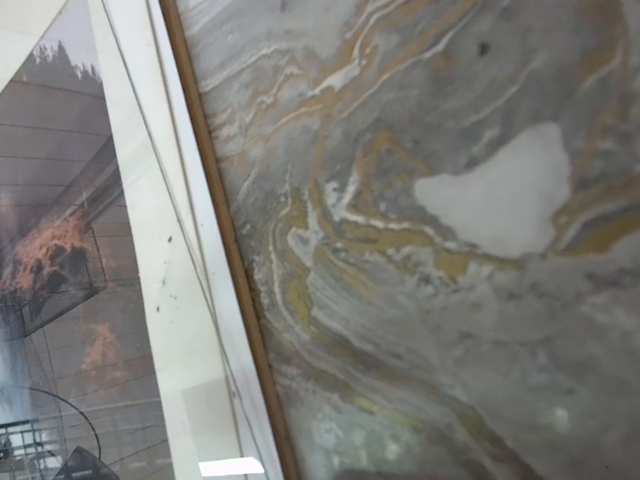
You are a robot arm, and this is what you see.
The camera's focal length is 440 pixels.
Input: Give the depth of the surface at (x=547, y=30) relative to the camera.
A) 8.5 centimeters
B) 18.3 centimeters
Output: A)
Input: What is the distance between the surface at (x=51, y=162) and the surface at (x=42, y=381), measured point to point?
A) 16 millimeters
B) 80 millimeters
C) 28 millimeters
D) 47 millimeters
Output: B)
